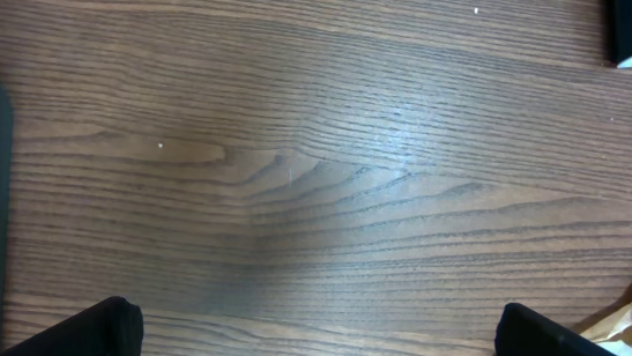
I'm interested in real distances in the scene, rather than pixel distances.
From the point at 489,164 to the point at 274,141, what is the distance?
0.16 m

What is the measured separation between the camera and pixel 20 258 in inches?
10.22

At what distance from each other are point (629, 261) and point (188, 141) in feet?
1.12

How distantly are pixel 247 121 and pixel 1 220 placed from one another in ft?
0.58

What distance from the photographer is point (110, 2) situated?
25.2cm

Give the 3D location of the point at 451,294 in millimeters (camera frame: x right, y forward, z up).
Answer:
(101, 278, -87)

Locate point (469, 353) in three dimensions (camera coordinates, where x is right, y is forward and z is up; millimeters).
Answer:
(117, 282, -134)

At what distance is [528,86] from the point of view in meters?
0.27

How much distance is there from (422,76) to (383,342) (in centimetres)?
19.7

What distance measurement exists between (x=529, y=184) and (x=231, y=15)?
24.4 cm

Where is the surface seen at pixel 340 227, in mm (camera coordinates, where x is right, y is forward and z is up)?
(17, 270, -35)

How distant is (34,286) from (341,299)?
219 mm

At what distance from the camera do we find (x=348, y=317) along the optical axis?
0.902ft

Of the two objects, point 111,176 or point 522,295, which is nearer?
point 111,176

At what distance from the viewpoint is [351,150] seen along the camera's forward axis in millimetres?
267

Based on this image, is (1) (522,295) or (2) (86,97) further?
(1) (522,295)

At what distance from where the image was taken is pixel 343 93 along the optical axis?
0.26 meters

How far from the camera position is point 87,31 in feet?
0.83

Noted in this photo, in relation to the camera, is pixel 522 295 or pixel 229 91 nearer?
pixel 229 91

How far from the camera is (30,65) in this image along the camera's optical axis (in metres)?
0.25

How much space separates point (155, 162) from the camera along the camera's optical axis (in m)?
0.26
